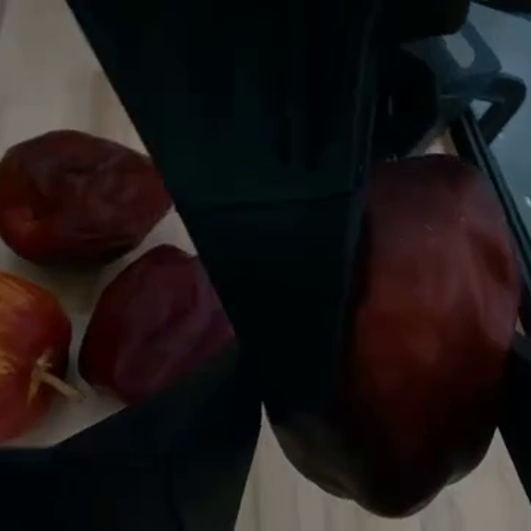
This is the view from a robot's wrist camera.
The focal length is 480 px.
Question: If a left-to-right scan line sweeps across the photo, does it pass the gripper after or before the dark red pepper at (78, 196)?
Answer: after

Question: Left or right: which direction should I push the dark red pepper at (78, 196) to widen its gap from the photo's centre line?
Answer: left

